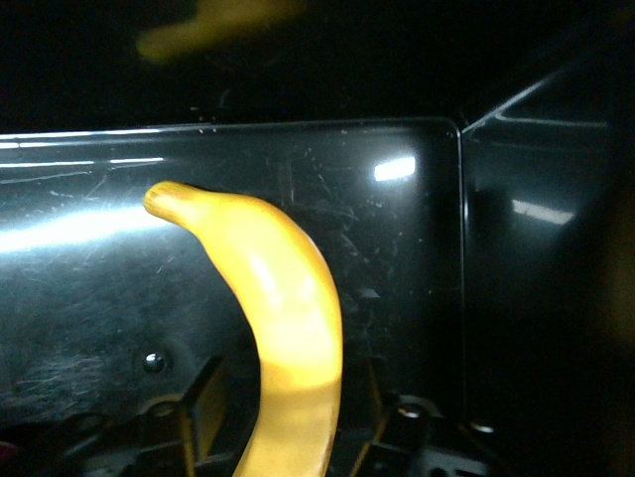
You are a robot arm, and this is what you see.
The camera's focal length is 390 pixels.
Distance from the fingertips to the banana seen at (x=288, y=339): 0.042 metres.
